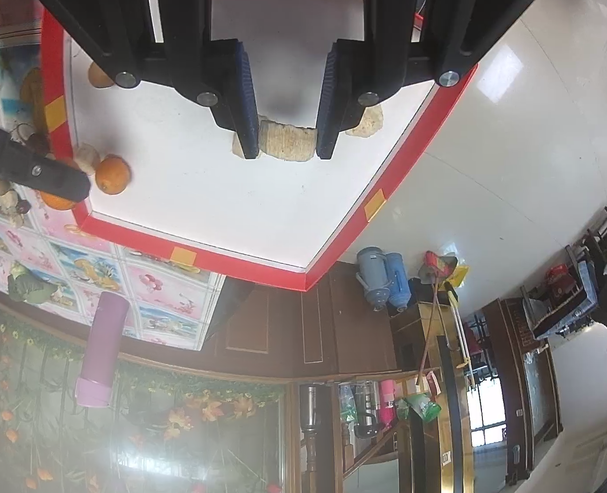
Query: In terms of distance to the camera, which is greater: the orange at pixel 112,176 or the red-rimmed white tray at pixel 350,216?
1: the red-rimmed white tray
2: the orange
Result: 1
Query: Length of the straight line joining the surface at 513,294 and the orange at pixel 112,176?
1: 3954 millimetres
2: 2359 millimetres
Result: 1
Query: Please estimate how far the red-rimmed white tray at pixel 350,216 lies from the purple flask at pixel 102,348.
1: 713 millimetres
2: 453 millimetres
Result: 2
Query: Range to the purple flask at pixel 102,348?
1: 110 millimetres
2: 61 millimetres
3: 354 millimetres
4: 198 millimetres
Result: 3
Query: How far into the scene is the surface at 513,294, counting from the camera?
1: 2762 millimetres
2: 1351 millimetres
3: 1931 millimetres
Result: 1
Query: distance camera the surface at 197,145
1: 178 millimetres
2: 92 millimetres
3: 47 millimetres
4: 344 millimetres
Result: 1
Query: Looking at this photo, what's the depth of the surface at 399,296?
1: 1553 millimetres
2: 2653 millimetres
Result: 1
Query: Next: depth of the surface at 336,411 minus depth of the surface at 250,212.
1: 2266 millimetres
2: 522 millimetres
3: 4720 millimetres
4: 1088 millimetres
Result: 4
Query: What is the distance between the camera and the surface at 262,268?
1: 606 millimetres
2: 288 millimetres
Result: 2
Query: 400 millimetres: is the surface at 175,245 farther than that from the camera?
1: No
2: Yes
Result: 1
